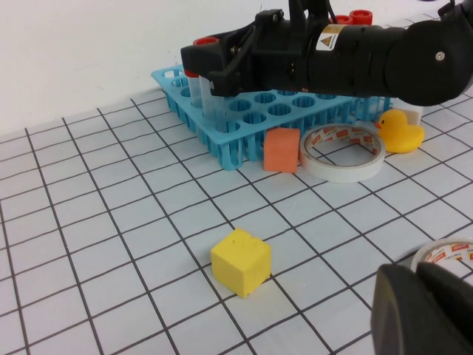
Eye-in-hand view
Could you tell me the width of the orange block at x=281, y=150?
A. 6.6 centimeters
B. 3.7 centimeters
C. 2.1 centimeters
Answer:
B
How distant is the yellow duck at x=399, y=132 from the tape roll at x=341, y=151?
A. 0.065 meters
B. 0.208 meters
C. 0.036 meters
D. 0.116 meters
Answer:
A
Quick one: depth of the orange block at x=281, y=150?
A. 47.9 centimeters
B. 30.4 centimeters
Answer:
A
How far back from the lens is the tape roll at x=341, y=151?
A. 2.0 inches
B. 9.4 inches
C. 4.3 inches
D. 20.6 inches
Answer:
D
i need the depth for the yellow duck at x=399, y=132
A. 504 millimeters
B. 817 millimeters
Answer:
A
